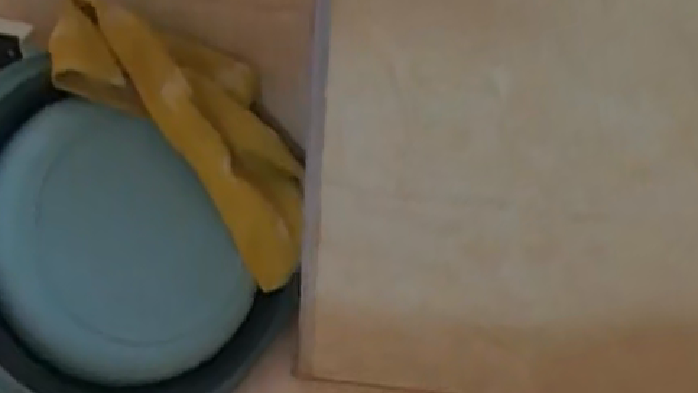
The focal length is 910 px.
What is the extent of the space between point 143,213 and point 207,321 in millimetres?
120

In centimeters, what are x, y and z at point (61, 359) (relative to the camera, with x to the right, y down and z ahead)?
(-25.2, 14.2, 78.9)

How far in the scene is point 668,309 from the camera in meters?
0.79

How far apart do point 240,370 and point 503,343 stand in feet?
0.84

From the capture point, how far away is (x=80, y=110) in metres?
0.79

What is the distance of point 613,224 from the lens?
729mm

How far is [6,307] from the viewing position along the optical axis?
0.77 metres

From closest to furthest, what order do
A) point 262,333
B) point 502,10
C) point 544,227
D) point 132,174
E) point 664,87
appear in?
point 502,10 < point 664,87 < point 544,227 < point 132,174 < point 262,333

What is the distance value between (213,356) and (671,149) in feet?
1.48

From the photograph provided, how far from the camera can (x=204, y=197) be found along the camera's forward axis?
846 mm

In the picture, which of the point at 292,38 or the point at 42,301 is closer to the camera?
the point at 42,301

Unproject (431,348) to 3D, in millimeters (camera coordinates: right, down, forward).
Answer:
(78, 145, 868)

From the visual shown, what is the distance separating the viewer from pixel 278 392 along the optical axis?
905 mm

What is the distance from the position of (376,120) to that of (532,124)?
11.5 centimetres

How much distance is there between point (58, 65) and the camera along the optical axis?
0.79 meters

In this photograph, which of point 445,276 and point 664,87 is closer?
point 664,87

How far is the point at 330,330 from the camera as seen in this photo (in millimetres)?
861

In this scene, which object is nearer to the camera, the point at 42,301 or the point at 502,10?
the point at 502,10

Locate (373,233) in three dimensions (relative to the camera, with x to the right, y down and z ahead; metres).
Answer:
(0.021, 0.031, 0.769)

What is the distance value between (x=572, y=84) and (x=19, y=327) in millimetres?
498

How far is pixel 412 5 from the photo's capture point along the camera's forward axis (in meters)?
0.58

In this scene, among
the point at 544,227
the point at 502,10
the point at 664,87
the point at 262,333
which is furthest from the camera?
the point at 262,333

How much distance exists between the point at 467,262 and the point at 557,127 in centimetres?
15.8
